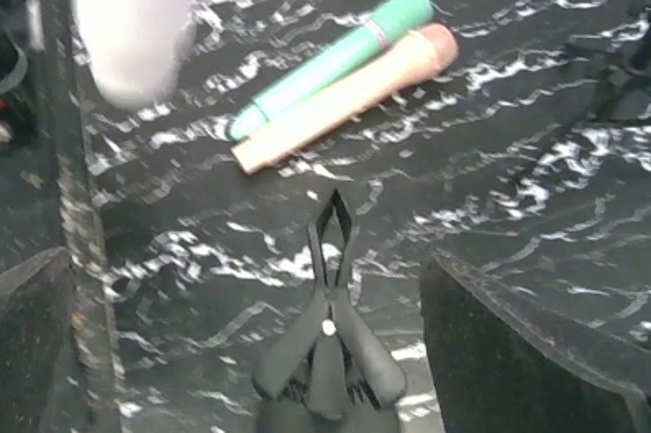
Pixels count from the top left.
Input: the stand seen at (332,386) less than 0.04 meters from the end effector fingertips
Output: no
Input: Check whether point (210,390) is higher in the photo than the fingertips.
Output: no
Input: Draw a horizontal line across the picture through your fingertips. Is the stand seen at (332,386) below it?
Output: yes
